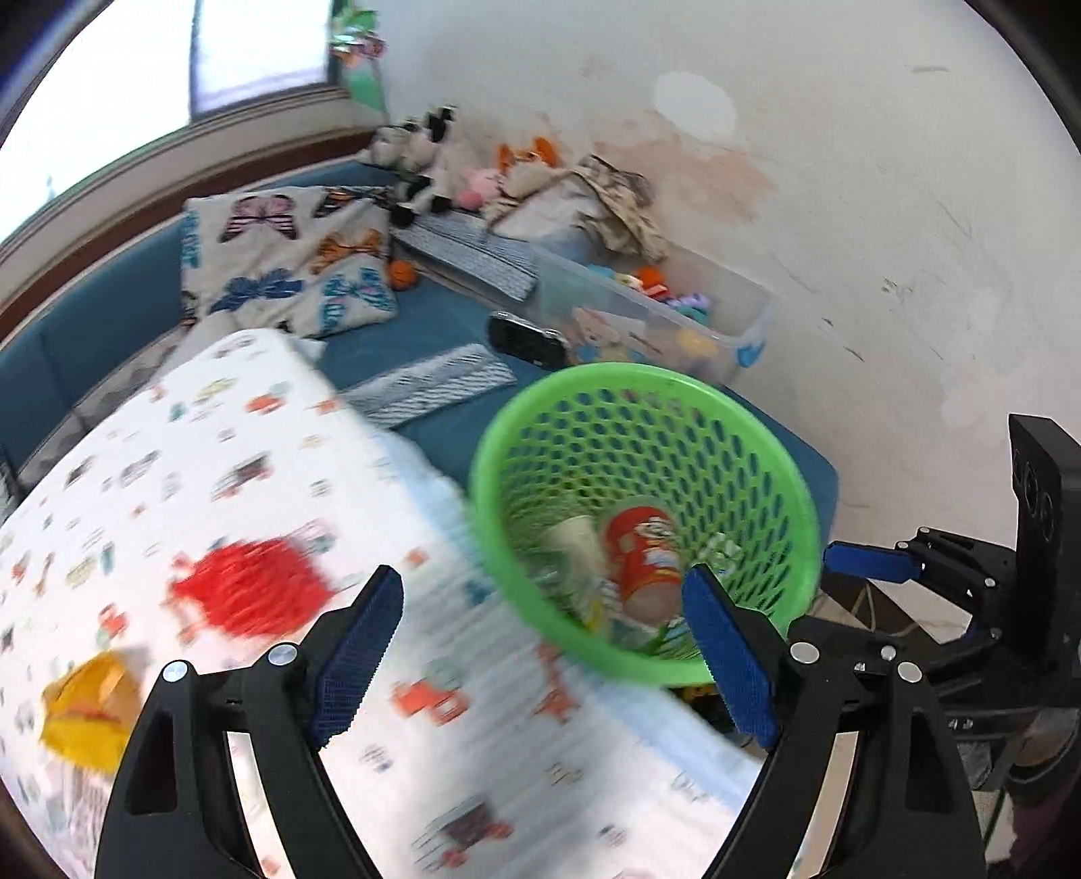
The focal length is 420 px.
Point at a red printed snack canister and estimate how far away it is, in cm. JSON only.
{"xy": [640, 532], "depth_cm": 38.8}
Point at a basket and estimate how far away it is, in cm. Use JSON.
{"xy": [598, 435], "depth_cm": 40.3}
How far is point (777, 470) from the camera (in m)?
0.318
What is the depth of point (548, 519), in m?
0.455
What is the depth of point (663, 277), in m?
0.833
